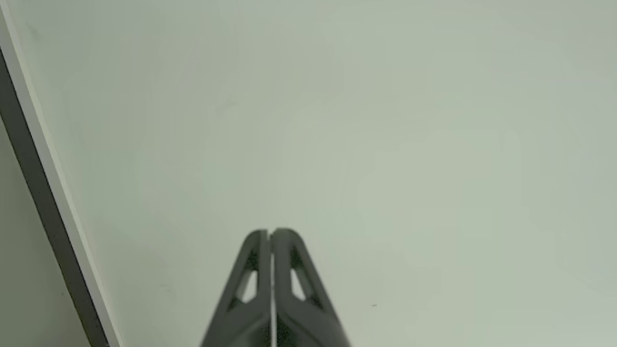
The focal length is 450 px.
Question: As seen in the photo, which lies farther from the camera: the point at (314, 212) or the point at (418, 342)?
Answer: point at (418, 342)

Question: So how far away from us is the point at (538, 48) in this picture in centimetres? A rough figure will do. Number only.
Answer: 65

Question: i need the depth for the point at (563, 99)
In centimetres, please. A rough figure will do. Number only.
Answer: 68

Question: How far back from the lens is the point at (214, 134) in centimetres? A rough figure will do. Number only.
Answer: 69

